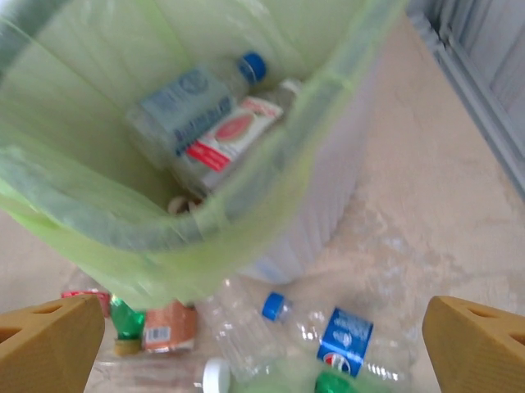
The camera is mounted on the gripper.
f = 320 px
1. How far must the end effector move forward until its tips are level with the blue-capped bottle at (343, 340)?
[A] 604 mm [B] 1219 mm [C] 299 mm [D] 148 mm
D
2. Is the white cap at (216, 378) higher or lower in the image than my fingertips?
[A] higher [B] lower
B
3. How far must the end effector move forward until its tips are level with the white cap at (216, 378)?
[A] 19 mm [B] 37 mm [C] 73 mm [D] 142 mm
D
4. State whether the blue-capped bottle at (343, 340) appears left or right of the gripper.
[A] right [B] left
A
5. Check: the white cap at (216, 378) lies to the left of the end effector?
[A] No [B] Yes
B
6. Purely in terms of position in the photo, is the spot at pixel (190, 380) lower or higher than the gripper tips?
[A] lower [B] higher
A
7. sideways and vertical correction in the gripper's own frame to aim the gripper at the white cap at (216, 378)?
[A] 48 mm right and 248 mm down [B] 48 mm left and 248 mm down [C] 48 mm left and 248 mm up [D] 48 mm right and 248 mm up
B
